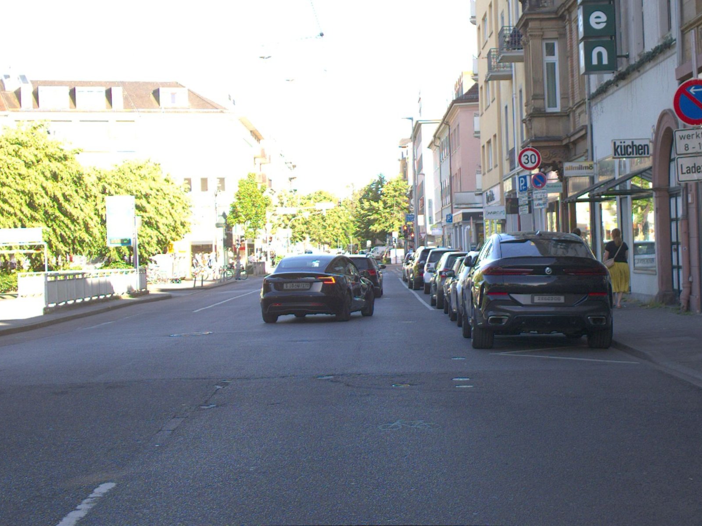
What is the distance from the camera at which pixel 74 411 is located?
14618 millimetres

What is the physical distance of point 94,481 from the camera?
391 inches

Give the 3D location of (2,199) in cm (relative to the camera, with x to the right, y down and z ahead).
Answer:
(-1530, -277, 6624)

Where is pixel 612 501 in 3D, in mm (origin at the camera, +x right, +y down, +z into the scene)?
(1544, 1405, 8874)

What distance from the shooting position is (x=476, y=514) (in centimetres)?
848

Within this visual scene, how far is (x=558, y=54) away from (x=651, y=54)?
1165 centimetres

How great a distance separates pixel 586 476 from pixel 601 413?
3.62m

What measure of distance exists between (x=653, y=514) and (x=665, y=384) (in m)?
7.57

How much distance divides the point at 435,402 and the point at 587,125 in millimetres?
30195

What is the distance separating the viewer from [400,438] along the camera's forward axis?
11.7 meters

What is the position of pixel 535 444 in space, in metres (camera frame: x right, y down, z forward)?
(1.38, 1.35, 11.25)

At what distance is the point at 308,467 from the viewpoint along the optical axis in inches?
407

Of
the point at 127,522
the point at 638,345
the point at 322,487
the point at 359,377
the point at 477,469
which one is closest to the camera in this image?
the point at 127,522

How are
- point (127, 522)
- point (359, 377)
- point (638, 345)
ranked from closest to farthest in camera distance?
point (127, 522), point (359, 377), point (638, 345)

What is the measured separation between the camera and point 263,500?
9075 millimetres

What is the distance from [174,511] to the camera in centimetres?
869

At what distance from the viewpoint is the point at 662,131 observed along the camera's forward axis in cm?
3242

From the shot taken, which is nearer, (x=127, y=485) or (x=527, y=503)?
(x=527, y=503)

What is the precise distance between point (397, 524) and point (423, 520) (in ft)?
0.48

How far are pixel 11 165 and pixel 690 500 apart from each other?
6169cm

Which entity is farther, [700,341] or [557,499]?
[700,341]

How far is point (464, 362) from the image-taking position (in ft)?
64.8
